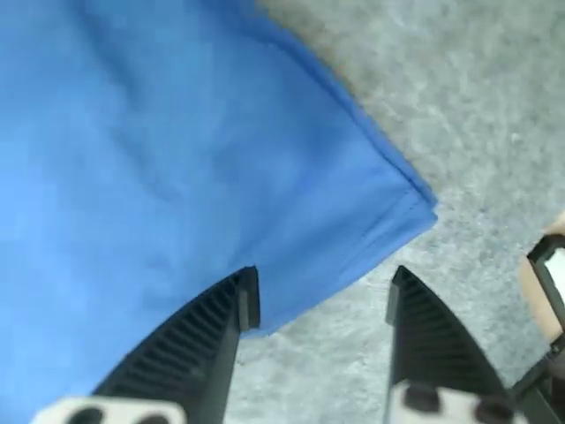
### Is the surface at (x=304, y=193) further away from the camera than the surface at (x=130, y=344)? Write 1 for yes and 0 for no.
0

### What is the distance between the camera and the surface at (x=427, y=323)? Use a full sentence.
The surface at (x=427, y=323) sits 10.1 centimeters from the camera.

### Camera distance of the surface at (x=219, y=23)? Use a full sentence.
The depth at the surface at (x=219, y=23) is 14.5 centimeters.

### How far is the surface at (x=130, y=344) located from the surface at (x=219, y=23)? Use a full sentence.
Taking depth into account, the surface at (x=130, y=344) and the surface at (x=219, y=23) are 16.0 centimeters apart.

